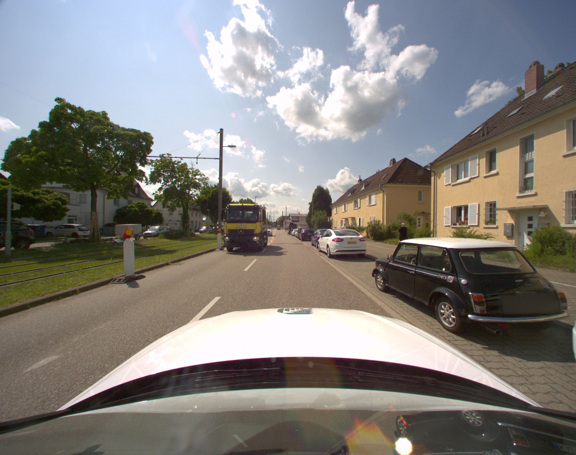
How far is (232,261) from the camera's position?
33.5ft

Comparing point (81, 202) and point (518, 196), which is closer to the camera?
point (518, 196)

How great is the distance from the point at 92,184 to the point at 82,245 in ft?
16.4

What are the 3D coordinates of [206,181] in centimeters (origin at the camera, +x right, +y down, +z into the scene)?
(-1369, -706, 3452)

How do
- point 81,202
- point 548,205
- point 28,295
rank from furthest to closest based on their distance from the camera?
1. point 81,202
2. point 548,205
3. point 28,295

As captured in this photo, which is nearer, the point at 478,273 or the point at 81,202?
the point at 478,273

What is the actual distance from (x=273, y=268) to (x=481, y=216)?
12848 millimetres

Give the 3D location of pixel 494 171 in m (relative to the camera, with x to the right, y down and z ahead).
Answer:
(11.13, -2.99, 11.87)

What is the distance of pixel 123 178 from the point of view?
20.9 metres

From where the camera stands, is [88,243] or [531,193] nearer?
[531,193]

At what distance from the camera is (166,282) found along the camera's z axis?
616cm

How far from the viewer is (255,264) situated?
356 inches

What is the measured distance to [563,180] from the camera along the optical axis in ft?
29.2

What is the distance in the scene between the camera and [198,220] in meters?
69.9

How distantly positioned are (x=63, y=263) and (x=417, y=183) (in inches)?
1132

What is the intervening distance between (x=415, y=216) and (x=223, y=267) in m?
18.0

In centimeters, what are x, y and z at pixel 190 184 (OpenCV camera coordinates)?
(-1511, -610, 3216)

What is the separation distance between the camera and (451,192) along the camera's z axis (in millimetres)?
15075

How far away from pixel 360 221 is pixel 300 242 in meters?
13.7

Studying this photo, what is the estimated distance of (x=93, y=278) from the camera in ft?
20.6

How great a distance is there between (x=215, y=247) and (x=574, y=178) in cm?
1873

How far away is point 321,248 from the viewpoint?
44.3ft

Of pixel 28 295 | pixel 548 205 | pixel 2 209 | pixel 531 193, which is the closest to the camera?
pixel 28 295
